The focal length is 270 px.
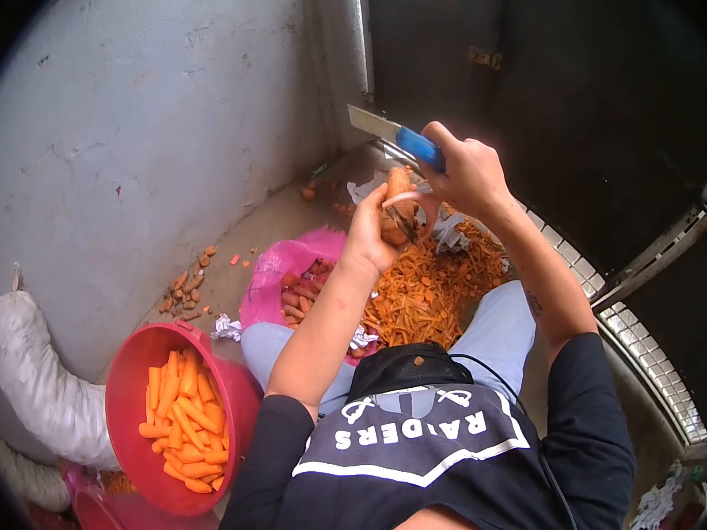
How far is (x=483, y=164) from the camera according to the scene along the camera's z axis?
0.240 metres

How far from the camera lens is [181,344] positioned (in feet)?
1.986

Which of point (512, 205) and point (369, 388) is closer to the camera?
point (512, 205)

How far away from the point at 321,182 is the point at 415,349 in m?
1.184

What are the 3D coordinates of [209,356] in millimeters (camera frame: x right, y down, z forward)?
(-284, 174, 453)

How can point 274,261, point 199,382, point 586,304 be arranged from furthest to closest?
1. point 274,261
2. point 199,382
3. point 586,304

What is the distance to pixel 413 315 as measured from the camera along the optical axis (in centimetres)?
90.1

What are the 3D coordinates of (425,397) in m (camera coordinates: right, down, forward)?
(0.082, 0.152, 0.277)

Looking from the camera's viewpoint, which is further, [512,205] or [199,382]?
[199,382]

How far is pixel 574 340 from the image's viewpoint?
242 millimetres

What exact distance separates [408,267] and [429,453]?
769 mm

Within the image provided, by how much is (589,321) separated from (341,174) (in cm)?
144.5

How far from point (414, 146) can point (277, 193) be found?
130.1 centimetres

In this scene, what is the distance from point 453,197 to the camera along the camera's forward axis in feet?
0.872

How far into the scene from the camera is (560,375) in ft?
0.765

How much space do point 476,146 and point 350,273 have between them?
0.650ft

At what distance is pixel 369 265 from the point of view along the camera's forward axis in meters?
0.312

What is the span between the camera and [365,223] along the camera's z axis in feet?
1.011

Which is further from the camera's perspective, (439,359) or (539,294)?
(439,359)

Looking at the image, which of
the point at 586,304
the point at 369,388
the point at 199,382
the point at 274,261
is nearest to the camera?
the point at 586,304

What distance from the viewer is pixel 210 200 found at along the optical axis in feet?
3.690

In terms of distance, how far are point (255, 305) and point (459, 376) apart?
591 mm

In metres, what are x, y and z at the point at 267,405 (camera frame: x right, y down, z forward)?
(-0.114, 0.179, 0.303)
